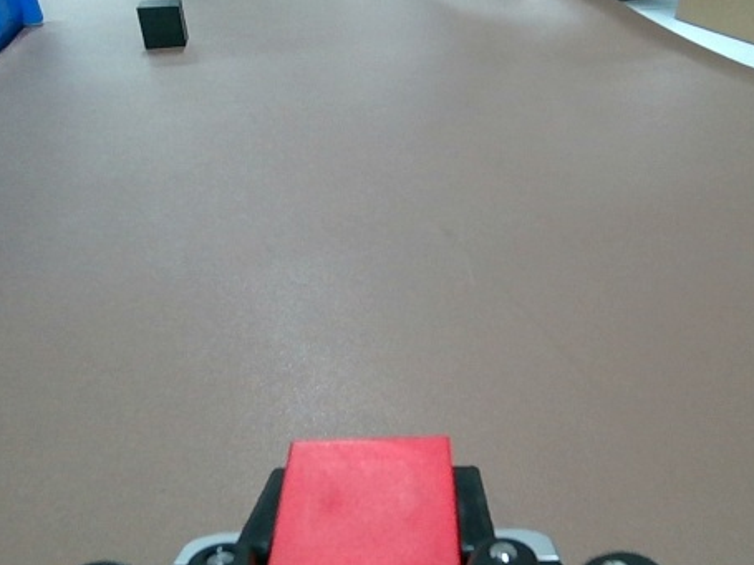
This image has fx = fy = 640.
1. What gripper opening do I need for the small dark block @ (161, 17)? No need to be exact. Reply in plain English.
About 4 centimetres.
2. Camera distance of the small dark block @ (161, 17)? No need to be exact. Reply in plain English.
Maybe 55 centimetres.
